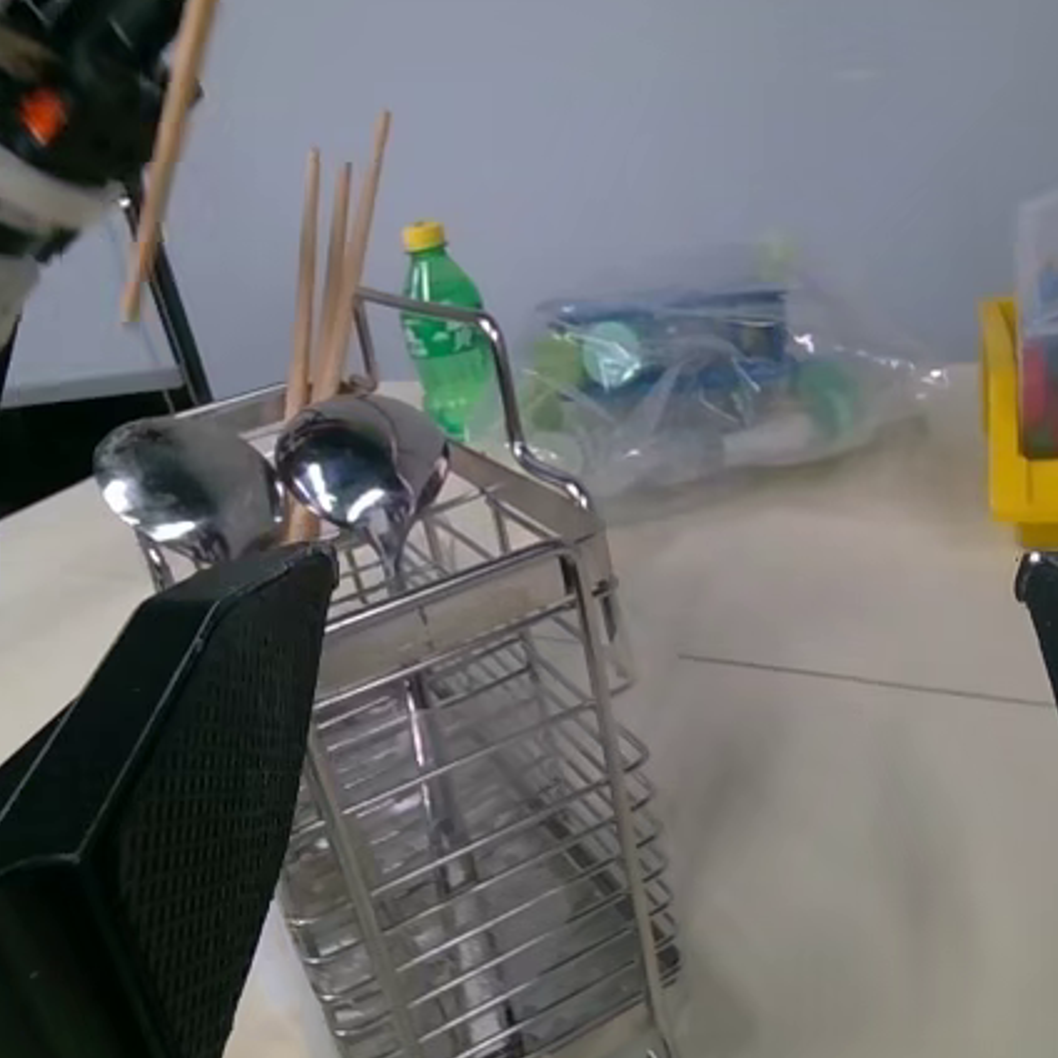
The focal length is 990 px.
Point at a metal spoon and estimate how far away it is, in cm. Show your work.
Location: (193, 485)
Edge pixels: (103, 494), (280, 494)
Apparent size = 280 - 103 = 177 px
Actual size: about 4.0 cm
Distance from the camera = focal length * actual size / apparent size = 990 * 4.0 / 177 = 22.4 cm
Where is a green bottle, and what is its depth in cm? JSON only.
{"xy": [465, 385], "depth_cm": 69.4}
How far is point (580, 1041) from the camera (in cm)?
22.5
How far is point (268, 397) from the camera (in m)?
0.320
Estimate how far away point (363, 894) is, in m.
0.184
